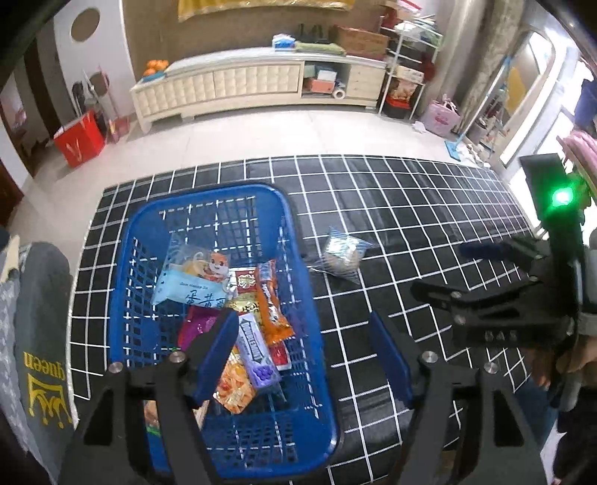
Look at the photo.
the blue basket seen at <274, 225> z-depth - 10 inches.
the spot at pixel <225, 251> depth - 12 inches.
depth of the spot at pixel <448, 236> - 15 inches.
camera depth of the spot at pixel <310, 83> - 49 inches.
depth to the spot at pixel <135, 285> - 7 inches.
